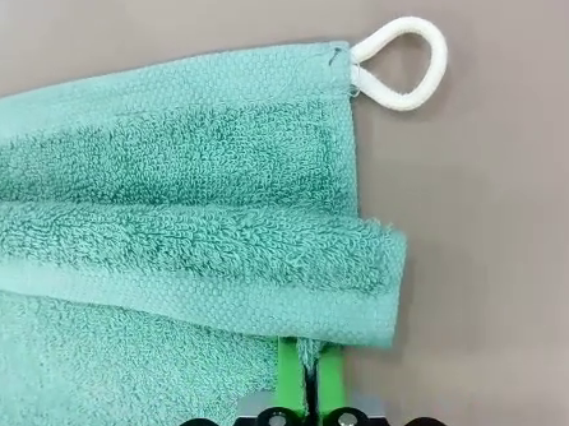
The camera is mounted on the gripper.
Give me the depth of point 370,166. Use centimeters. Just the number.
14.2
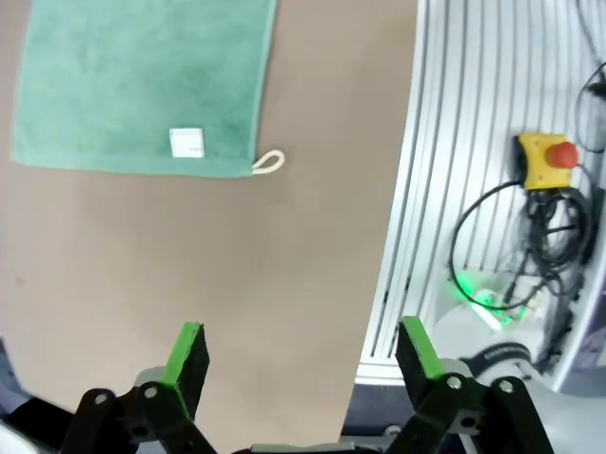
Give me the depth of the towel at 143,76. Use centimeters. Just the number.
31.1
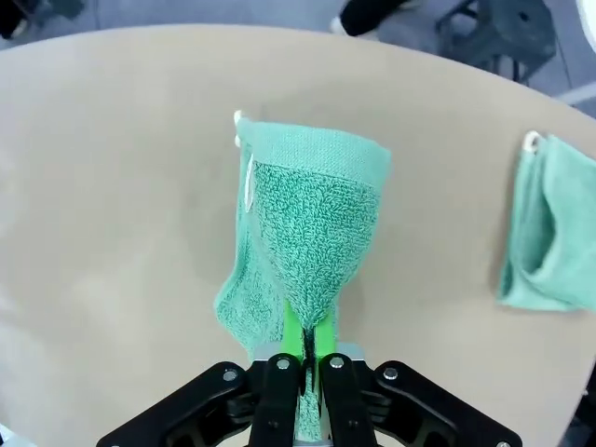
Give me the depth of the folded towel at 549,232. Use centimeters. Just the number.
28.9
